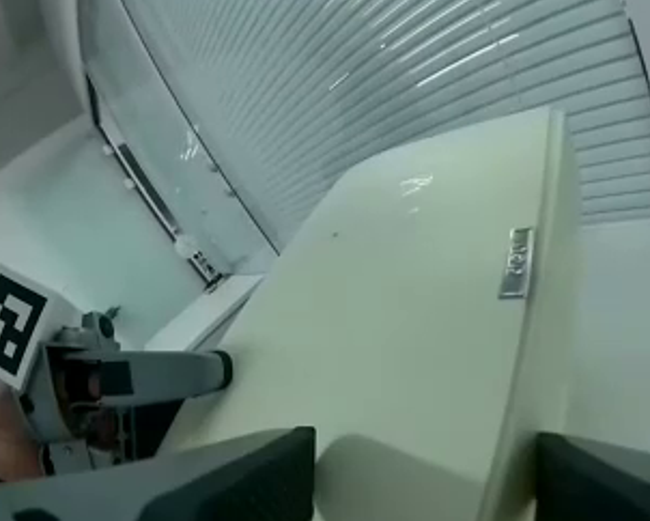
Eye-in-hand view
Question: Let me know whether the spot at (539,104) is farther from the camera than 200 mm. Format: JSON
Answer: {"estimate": true}

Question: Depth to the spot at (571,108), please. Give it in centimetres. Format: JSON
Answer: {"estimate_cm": 27.9}

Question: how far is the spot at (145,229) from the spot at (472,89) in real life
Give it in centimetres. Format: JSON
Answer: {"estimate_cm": 289.2}

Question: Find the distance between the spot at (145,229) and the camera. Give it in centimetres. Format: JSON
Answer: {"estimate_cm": 271.0}

